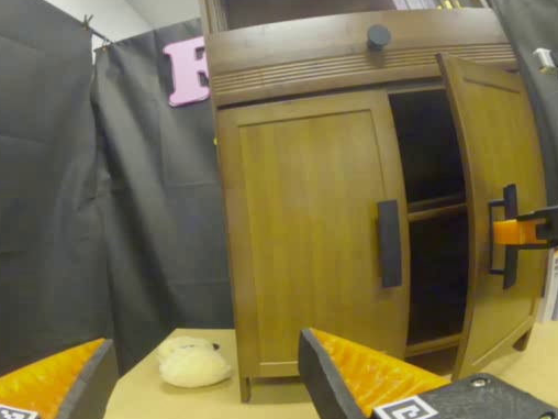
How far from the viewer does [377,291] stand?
0.37 metres

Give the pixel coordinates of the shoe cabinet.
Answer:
(359,198)

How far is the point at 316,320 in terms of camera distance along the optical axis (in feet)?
1.21

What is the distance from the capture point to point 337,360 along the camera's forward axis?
12.2 cm

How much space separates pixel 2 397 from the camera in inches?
2.75

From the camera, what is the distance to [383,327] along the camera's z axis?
14.46 inches

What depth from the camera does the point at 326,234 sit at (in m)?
0.37

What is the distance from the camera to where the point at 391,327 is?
14.46 inches

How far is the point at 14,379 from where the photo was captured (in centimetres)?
8.1
